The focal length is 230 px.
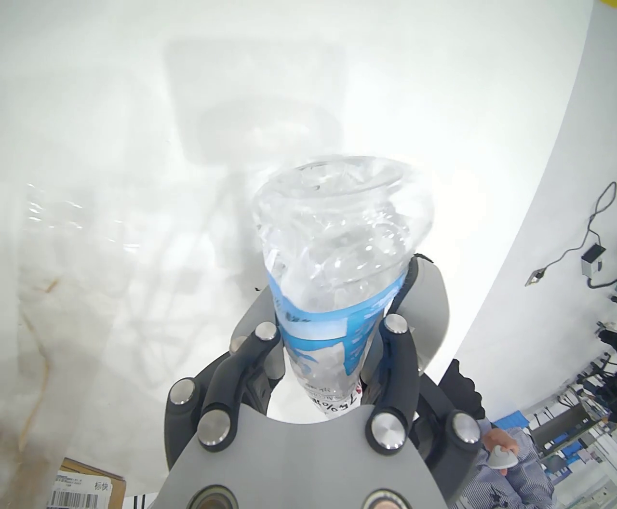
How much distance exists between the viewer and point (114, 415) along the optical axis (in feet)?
0.595

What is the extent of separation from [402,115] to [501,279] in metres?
1.336

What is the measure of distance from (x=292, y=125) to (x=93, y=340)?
0.554ft

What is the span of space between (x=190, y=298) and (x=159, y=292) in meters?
0.017

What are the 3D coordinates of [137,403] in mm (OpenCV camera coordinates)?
(-134, 117, 180)

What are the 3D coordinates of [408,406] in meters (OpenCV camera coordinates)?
(0.028, 0.040, 0.061)

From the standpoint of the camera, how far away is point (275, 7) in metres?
0.074

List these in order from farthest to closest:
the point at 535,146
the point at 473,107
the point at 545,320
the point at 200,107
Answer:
the point at 545,320, the point at 535,146, the point at 473,107, the point at 200,107

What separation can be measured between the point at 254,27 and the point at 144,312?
5.90 inches

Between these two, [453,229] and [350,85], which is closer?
[350,85]

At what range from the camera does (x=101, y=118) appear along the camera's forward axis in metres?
0.081

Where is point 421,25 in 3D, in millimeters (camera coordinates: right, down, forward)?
(48, -96, 86)

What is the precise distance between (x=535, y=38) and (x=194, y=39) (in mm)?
158

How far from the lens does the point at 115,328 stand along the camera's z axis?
13.6cm

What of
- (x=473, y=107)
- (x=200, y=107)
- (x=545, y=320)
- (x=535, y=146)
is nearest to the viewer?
(x=200, y=107)

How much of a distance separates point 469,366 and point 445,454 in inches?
73.88

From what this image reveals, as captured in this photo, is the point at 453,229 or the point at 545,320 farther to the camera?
the point at 545,320

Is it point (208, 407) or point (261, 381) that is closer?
point (208, 407)

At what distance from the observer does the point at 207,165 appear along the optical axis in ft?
0.325

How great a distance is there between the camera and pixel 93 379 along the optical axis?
15.4 centimetres

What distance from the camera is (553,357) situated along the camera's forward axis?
196.1cm

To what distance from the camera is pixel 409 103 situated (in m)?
0.103

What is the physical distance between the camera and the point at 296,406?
0.796 feet
